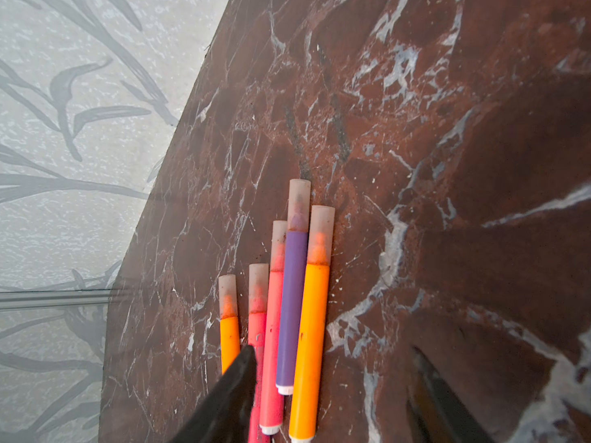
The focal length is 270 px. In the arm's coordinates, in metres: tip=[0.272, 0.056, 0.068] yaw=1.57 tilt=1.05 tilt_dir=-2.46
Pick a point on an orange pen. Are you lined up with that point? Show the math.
Orange pen: pixel (321, 224)
Where the gripper would land if it went straight down: (413, 335)
Offset right in the image ≈ -0.053 m
Offset up in the image ≈ 0.058 m
Image right, in the arm's axes = (cos(yaw), sin(yaw)) = (cos(1.57), sin(1.57)) = (0.001, 1.000)
Image up, in the arm's axes = (-sin(yaw), cos(yaw)) = (-1.000, 0.001)
Move = offset right × image right + offset up × image up = -0.053 × (0.001, 1.000) + 0.058 × (-1.000, 0.001) = (-0.058, -0.053) m
New position = tip + move = (0.272, 0.056) + (-0.058, -0.053) = (0.214, 0.003) m
Length of the move = √((-0.058)² + (-0.053)²) = 0.079 m
Lined up (within 0.02 m)? 0.079 ≥ 0.02, so no
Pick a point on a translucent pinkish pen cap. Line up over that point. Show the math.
Translucent pinkish pen cap: pixel (300, 190)
Where the gripper would land if it went straight down: (413, 335)
Offset right in the image ≈ -0.074 m
Offset up in the image ≈ 0.084 m
Image right, in the arm's axes = (cos(yaw), sin(yaw)) = (cos(1.57), sin(1.57)) = (0.001, 1.000)
Image up, in the arm's axes = (-sin(yaw), cos(yaw)) = (-1.000, 0.001)
Move = offset right × image right + offset up × image up = -0.074 × (0.001, 1.000) + 0.084 × (-1.000, 0.001) = (-0.084, -0.074) m
New position = tip + move = (0.272, 0.056) + (-0.084, -0.074) = (0.188, -0.018) m
Length of the move = √((-0.084)² + (-0.074)²) = 0.112 m
Lined up to begin with (within 0.02 m)? 0.112 ≥ 0.02, so no
